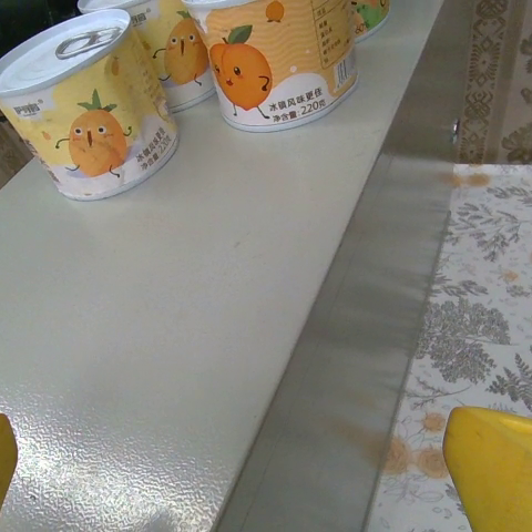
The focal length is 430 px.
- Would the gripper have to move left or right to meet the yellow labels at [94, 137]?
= left
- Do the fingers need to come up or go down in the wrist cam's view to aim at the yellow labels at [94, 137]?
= up
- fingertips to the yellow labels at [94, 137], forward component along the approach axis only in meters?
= 0.132
